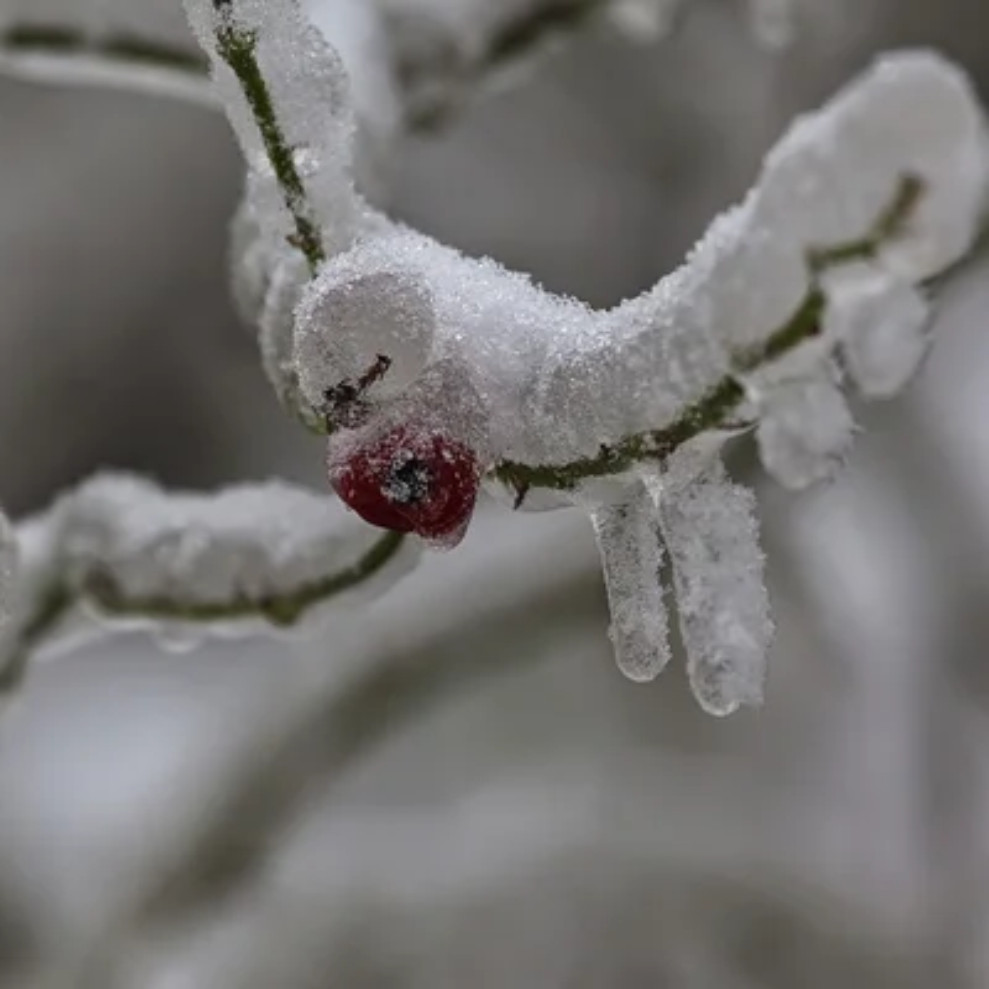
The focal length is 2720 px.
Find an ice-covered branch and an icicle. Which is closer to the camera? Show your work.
Ice-covered branch: pixel (199, 560), depth ≈ 21.1 cm
Icicle: pixel (715, 579), depth ≈ 17.0 cm
Comparison: 17.0 < 21.1
Closer: icicle
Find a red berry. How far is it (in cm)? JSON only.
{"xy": [409, 480], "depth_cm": 17.4}
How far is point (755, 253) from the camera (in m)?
0.170
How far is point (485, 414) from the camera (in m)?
0.179
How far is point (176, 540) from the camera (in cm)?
21.3
